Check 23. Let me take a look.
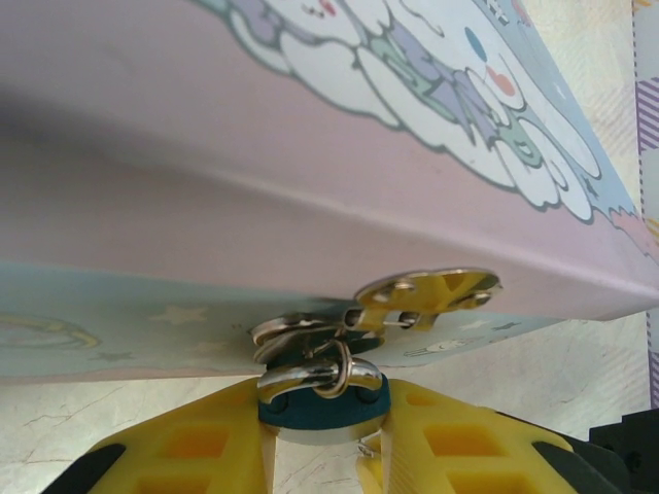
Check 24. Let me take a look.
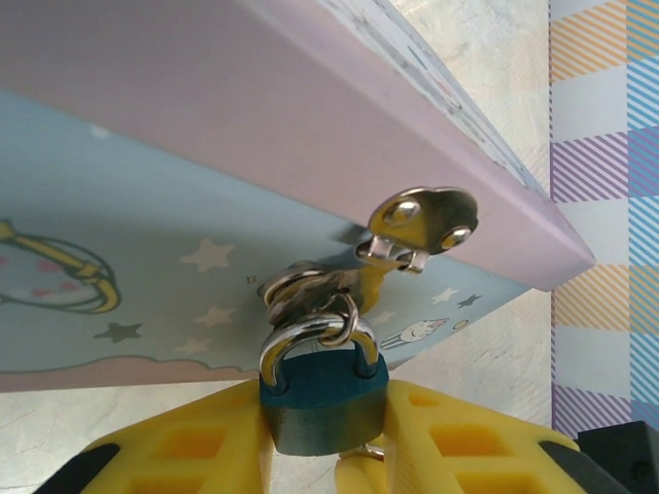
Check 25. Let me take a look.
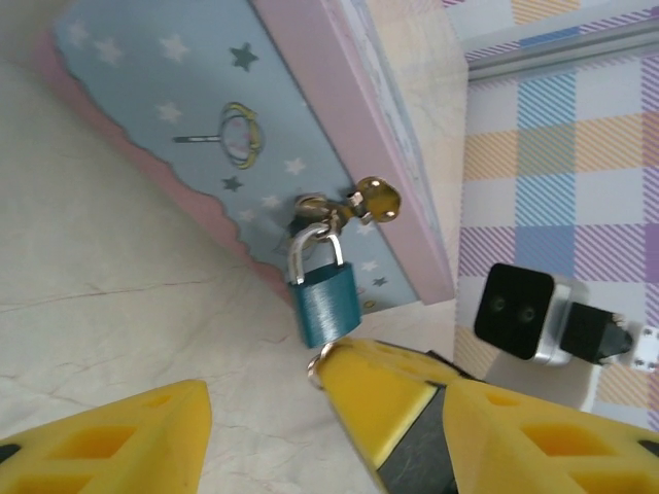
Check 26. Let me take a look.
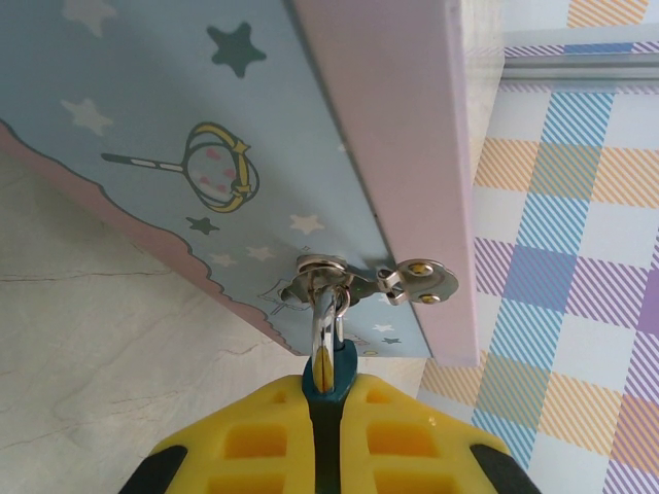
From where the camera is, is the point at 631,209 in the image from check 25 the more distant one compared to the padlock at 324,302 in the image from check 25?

yes

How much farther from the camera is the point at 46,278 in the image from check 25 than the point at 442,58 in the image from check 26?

9.6 cm

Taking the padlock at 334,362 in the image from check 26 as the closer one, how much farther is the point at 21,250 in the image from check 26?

2.7 cm

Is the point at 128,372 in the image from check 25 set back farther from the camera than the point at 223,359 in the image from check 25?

no

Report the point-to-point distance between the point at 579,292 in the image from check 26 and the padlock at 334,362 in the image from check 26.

63.6 cm

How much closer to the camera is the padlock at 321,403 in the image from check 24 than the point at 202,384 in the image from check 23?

7.1 cm

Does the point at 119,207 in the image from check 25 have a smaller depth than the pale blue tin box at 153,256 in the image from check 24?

no

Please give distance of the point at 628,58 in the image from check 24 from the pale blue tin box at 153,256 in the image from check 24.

67.7 cm

